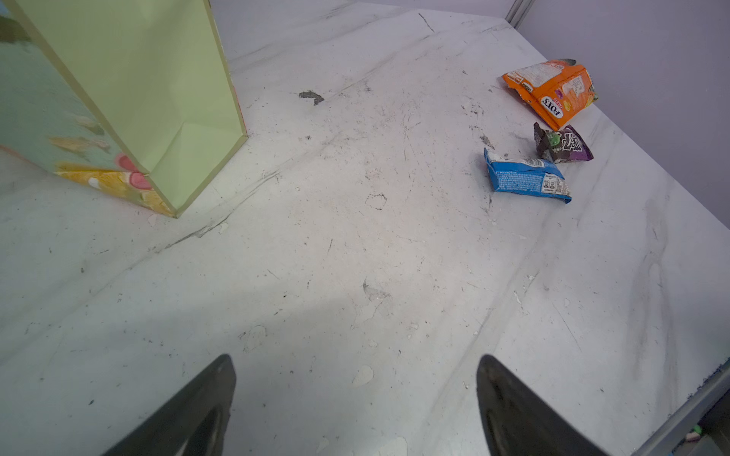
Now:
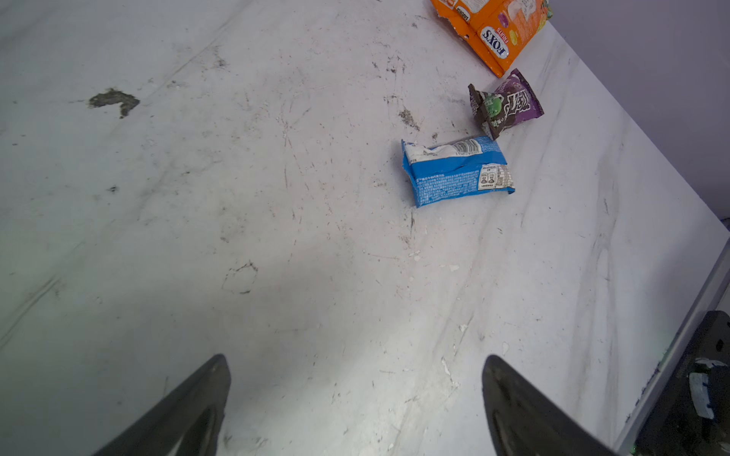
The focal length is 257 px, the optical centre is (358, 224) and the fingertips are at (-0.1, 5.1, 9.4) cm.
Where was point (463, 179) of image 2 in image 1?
[530, 179]
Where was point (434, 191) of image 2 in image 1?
[508, 182]
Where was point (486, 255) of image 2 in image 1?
[548, 237]
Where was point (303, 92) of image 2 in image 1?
[416, 112]
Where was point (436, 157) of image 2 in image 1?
[510, 161]
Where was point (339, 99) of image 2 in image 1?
[439, 121]
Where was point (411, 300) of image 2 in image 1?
[489, 247]
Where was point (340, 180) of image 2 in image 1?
[439, 164]
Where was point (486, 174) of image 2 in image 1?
[548, 181]
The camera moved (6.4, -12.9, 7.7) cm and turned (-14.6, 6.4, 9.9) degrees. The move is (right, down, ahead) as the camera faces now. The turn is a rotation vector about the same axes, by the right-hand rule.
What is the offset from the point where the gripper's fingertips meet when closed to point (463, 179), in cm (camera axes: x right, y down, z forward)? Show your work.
Match in image 1: (530, 179)
Lens distortion: small
With the camera's turn undone = (530, 179) rotated by (14.6, -6.4, -9.9) degrees = (489, 84)
Shift in y = 84 − 179 = -95 px
Pixels from centre = 84 − 224 = -140 px
Depth = (focal length × move down − pixels from centre × move ahead) / shift = (257 × (-12.9) − (-140) × 7.7) / (-95) = (-3315.3 − (-1078)) / (-95) = -2237.3 / (-95) = 23.6 cm
Right of the camera ≈ 9.7 cm
Down from the camera ≈ -3.8 cm
From the fingertips = (right, down, depth) − fingertips = (9.7, -3.8, 23.6) − (-0.1, 5.1, 9.4) = (9.8, -8.9, 14.2) cm
If I closed now, would that point be between the fingertips? no
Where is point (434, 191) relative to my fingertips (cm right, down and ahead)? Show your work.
Match in image 1: (508, 182)
Lens distortion: small
With the camera's turn undone = (508, 182) rotated by (14.6, -6.4, -9.9) degrees = (468, 91)
Shift in y = 91 − 191 = -100 px
Pixels from centre = 91 − 224 = -133 px
Depth = (focal length × move down − pixels from centre × move ahead) / shift = (257 × (-12.9) − (-133) × 7.7) / (-100) = (-3315.3 − (-1024.1)) / (-100) = -2291.2 / (-100) = 22.9 cm
Right of the camera ≈ 6.8 cm
Down from the camera ≈ -2.7 cm
From the fingertips = (right, down, depth) − fingertips = (6.8, -2.7, 22.9) − (-0.1, 5.1, 9.4) = (6.9, -7.8, 13.5) cm
If I closed now, would that point be between the fingertips? no
